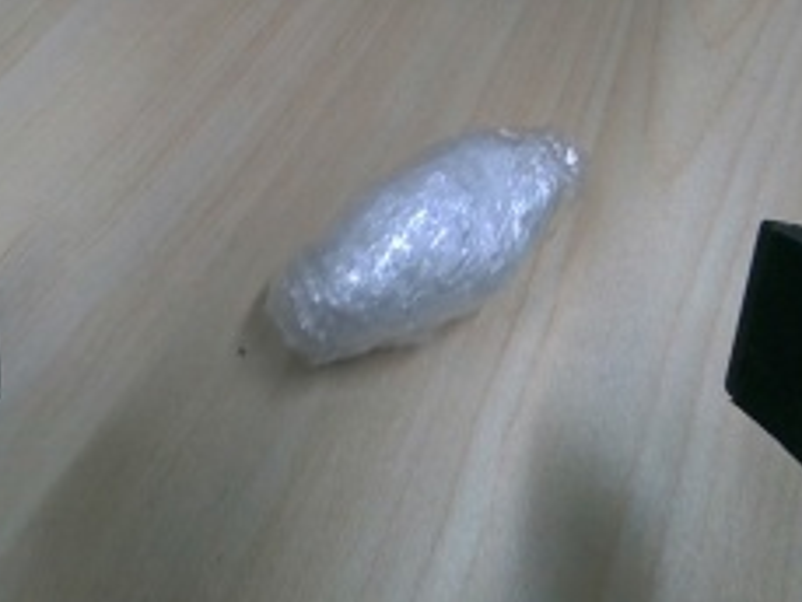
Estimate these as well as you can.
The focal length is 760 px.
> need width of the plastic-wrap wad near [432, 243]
2.3 centimeters wide.
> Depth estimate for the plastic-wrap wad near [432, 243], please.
The depth is 11.2 centimeters.
